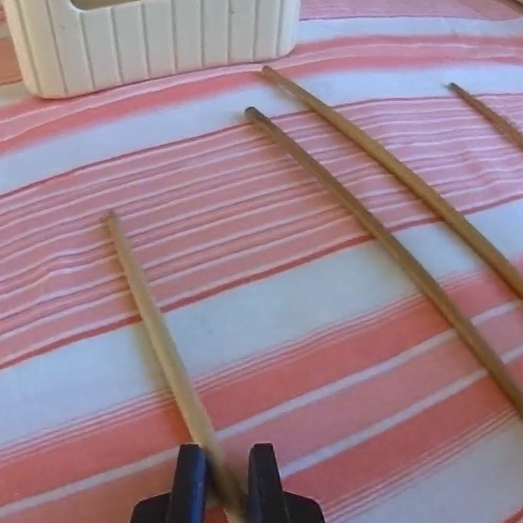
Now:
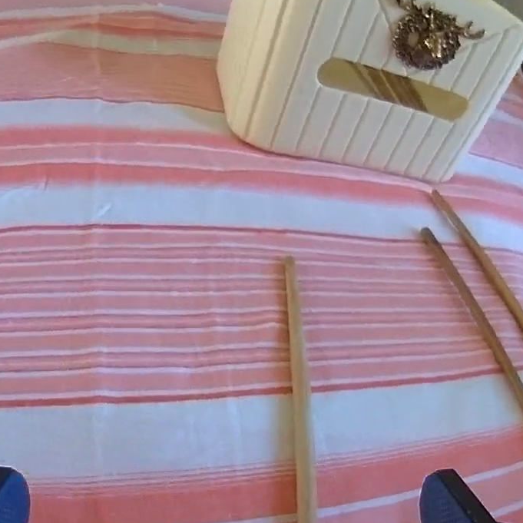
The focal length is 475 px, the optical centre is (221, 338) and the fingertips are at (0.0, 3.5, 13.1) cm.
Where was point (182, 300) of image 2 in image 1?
out of view
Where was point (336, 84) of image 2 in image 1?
[102, 2]
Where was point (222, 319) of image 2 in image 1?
[2, 287]
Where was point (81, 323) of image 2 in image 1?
out of view
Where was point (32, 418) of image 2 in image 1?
out of view
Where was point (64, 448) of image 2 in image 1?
out of view
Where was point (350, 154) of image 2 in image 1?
[154, 65]
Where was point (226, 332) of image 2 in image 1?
[6, 298]
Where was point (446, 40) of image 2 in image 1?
out of view
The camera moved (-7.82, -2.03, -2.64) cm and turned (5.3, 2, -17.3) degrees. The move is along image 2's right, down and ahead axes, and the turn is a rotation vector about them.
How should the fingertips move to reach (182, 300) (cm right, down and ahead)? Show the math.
Match in image 1: out of view, so can't triangulate
Depth ~ 18.5 cm
Right of the camera = (x - centre x) * depth / focal length = (182 - 221) * 18.5 / 475 = -1.5 cm
Down from the camera = (y - centre y) * depth / focal length = (300 - 338) * 18.5 / 475 = -1.5 cm
Offset = (right, down, depth) - fingertips = (-1.5, -1.5, 18.5) - (0.0, 3.5, 13.1) = (-1.5, -5.0, 5.4) cm
Between the fingers? no
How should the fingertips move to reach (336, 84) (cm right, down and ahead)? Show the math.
Match in image 1: (102, 2)
Lens distortion: too large to triangulate
Depth ~ 21.8 cm
Right of the camera ~ 6.0 cm
Down from the camera ~ -13.3 cm
Offset = (right, down, depth) - fingertips = (6.0, -13.3, 21.8) - (0.0, 3.5, 13.1) = (6.0, -16.8, 8.7) cm
Between the fingers? no
